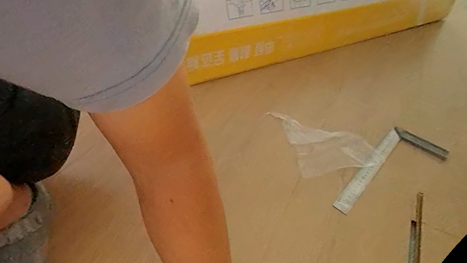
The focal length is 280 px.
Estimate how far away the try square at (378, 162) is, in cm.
55.5
